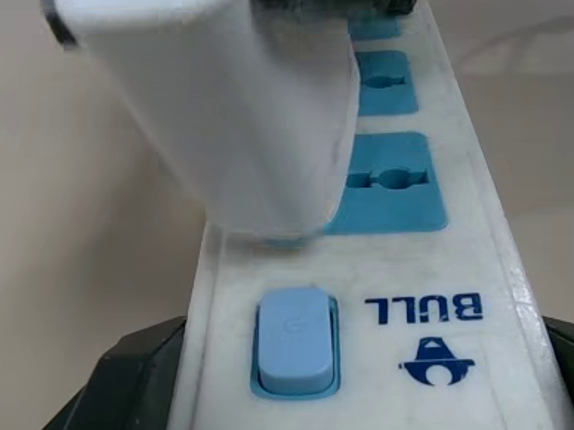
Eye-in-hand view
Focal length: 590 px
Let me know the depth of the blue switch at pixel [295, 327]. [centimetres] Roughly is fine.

8

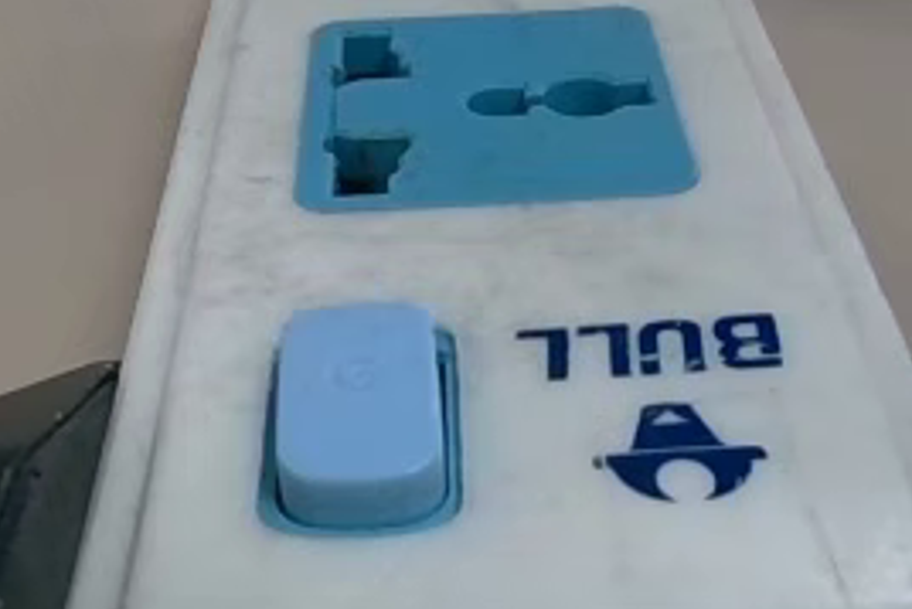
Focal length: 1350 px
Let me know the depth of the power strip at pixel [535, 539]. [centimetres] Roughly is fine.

8

